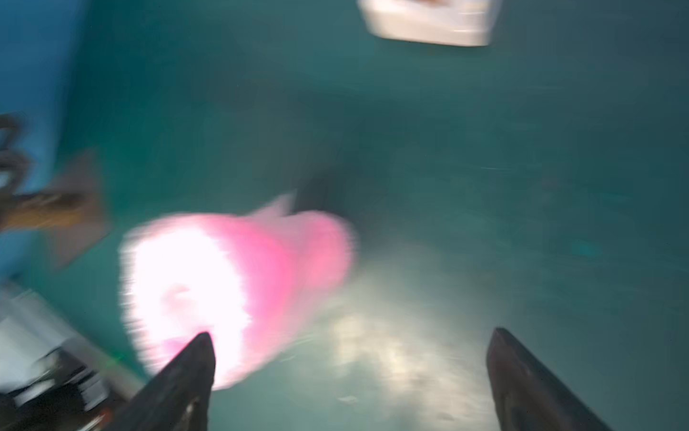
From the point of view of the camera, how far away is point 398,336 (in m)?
0.34

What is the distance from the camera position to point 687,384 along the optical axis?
25.9 centimetres

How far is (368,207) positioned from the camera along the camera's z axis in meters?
0.35

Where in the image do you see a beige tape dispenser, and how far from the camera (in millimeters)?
(430, 3), 283 millimeters

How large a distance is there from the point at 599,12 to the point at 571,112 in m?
0.09

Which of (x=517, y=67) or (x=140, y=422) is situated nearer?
(x=140, y=422)

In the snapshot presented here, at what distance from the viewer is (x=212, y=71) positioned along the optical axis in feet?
1.41

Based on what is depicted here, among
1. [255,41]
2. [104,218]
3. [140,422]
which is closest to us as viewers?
[140,422]

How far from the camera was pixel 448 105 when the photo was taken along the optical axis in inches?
12.49

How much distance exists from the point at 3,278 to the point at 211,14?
0.61 m

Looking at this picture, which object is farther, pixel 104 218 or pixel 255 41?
pixel 104 218

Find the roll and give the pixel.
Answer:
[232,295]

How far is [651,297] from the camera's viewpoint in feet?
0.87

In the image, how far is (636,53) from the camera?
0.26 m

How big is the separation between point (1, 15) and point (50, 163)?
9.25 inches

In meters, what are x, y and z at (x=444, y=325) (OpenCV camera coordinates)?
(0.096, 0.096, 0.322)

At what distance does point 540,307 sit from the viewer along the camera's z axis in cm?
29.3

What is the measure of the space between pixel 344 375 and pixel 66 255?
1.669 feet

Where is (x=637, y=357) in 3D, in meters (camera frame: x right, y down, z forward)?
(0.233, 0.104, 0.270)
